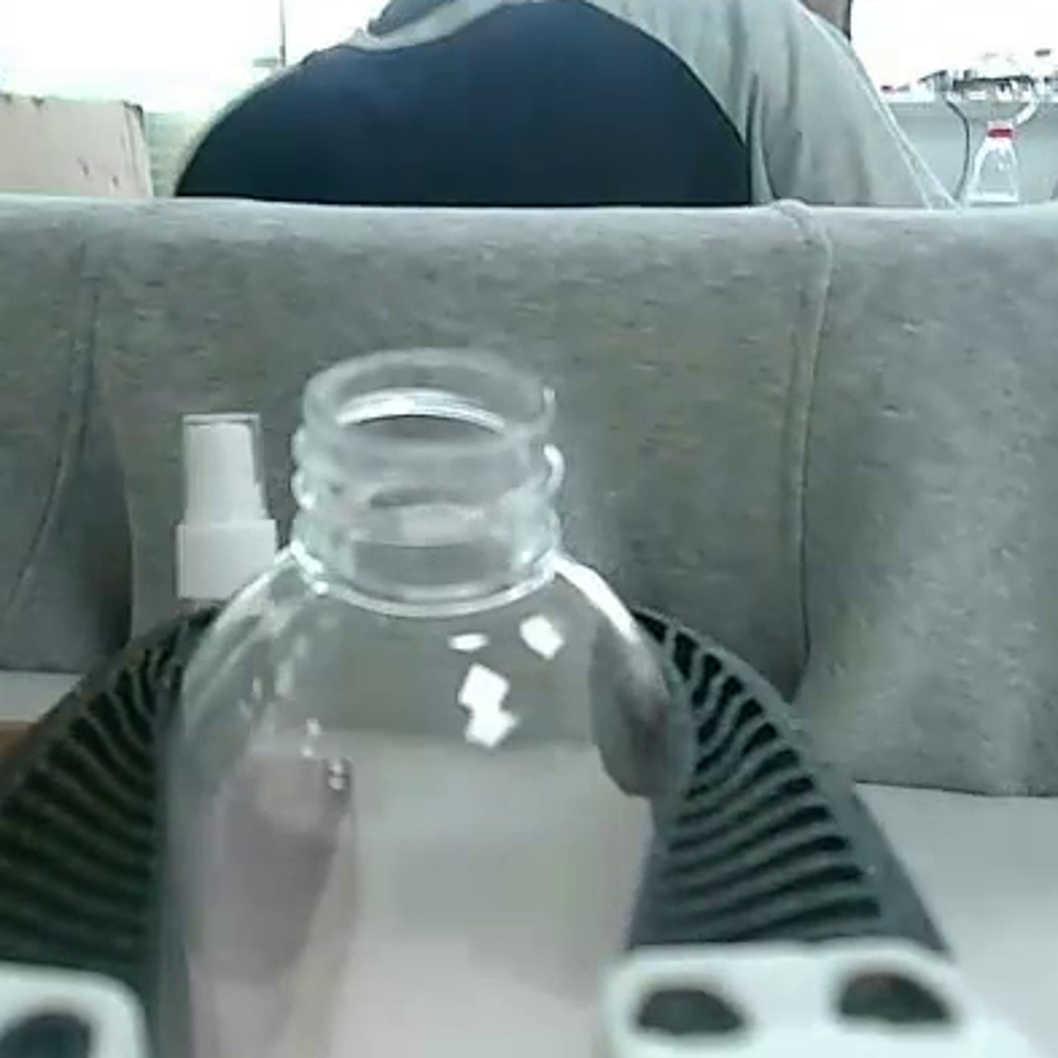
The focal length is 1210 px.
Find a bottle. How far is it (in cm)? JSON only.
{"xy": [415, 757], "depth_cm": 10.1}
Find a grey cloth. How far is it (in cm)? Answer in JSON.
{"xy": [905, 453], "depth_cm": 39.7}
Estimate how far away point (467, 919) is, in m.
0.102
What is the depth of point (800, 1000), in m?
0.074
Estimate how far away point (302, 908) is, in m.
0.103
